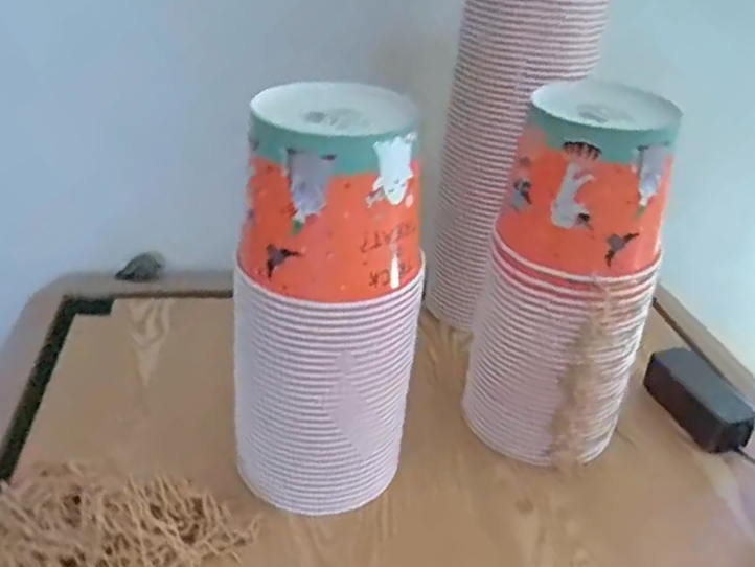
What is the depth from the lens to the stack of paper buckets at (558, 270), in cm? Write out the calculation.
Edge pixels: (616, 82), (529, 462)
Physical size parallel to the image plane ~ 38.0 cm
Apparent size = sqrt((616 - 529)**2 + (462 - 82)**2) = 390 px
Focal length ~ 730 px
Distance from the camera = focal length * physical size / apparent size = 730 * 38.0 / 390 = 71.1 cm
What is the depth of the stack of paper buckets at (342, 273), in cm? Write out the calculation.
Edge pixels: (327, 81), (327, 515)
Physical size parallel to the image plane ~ 37.5 cm
Apparent size = 515 - 81 = 434 px
Distance from the camera = focal length * physical size / apparent size = 730 * 37.5 / 434 = 63.1 cm
